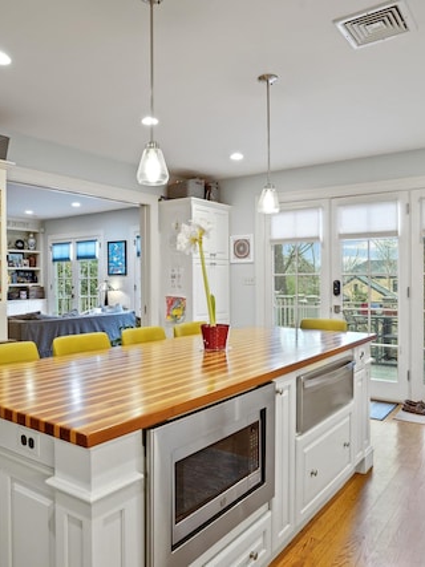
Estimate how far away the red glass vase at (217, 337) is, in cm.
239.3
